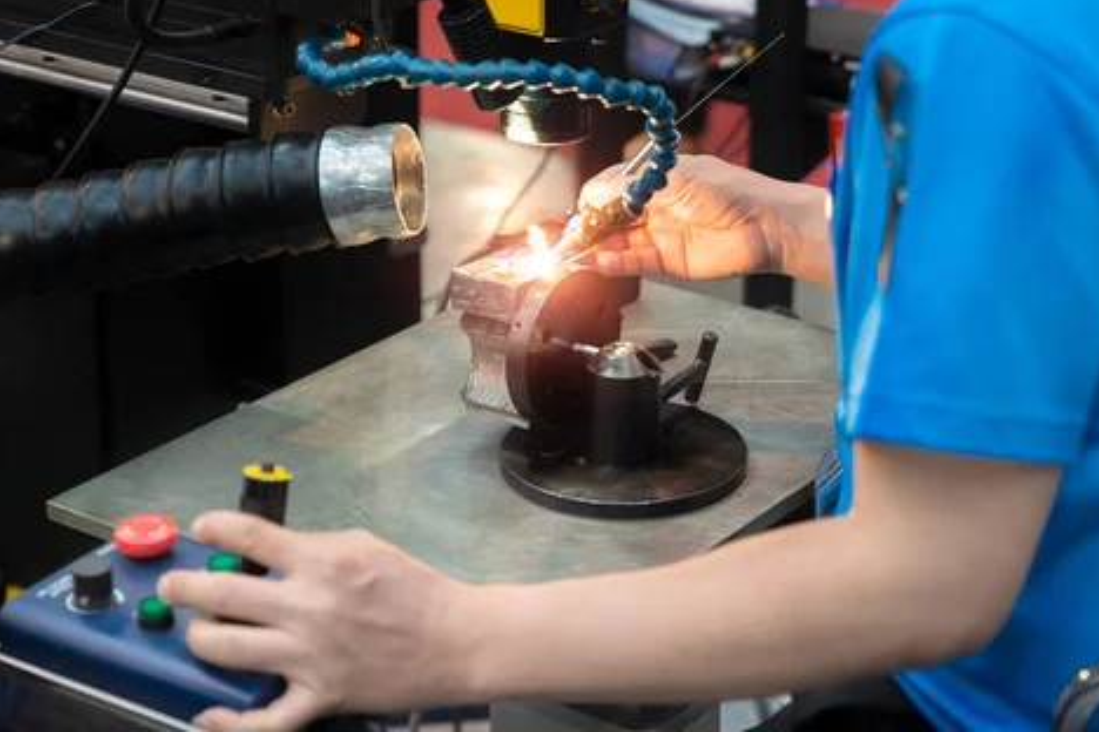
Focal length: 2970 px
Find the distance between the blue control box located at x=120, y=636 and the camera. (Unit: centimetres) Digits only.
174.4
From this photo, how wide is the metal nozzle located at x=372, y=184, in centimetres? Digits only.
6.9
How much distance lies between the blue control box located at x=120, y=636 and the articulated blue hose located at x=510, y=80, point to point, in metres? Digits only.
0.426
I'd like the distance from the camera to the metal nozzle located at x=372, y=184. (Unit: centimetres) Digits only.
185.3
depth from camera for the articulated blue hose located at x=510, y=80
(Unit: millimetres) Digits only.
1877
